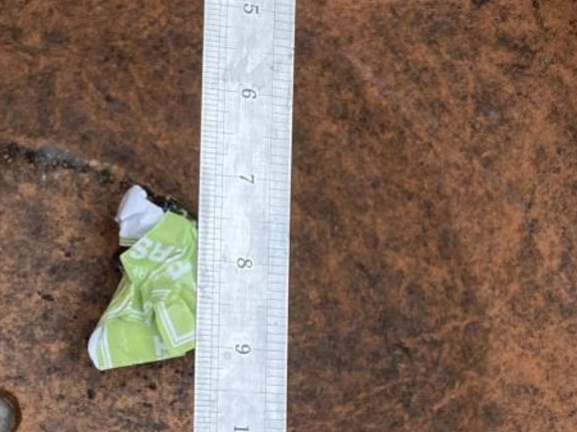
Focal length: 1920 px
real distance the green plastic wrapper at (x=151, y=287) to the point at (x=427, y=125)	14.3 cm.
measured depth of the green plastic wrapper	84.8 cm.
more distant: the point at (x=543, y=85) or the point at (x=77, y=275)	The point at (x=77, y=275).
range to the point at (x=427, y=125)	78.9 cm.
the point at (x=488, y=309) camera range	79.2 cm.
direct distance the point at (x=77, y=275)–the point at (x=543, y=85)	23.1 cm.
